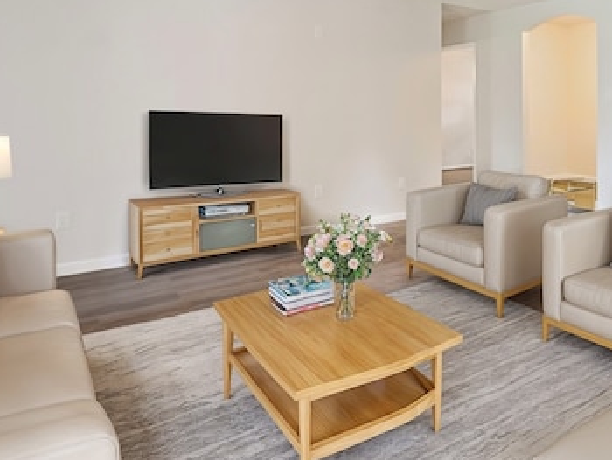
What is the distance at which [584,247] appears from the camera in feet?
9.05

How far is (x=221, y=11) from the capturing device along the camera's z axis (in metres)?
4.90

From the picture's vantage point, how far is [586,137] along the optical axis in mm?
7603

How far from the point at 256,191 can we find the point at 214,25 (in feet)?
5.25

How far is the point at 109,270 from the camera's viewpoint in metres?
4.84

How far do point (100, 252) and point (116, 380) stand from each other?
2.14m

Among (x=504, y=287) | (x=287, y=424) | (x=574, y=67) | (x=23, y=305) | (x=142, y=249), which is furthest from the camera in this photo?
(x=574, y=67)

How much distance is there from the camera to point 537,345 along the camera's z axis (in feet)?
9.48

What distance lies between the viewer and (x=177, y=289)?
14.0 feet

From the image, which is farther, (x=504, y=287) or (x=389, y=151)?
(x=389, y=151)

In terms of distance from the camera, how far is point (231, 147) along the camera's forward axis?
502cm

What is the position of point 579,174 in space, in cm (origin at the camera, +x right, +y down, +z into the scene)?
(437, -87, 781)

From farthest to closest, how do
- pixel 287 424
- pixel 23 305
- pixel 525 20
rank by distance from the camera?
pixel 525 20 > pixel 23 305 > pixel 287 424

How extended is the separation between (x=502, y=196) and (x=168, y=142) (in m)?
2.86

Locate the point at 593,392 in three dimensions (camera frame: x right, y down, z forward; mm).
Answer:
(1353, 764, 2401)

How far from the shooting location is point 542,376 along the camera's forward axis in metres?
2.58

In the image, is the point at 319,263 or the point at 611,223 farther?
the point at 611,223

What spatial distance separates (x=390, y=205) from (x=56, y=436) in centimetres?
504

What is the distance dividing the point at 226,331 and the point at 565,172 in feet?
22.7

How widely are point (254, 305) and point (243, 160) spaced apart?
2.67 metres

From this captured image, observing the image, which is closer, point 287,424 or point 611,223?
point 287,424

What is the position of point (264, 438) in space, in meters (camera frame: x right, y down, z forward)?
(-0.14, 0.84, 2.36)

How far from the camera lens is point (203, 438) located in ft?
7.89
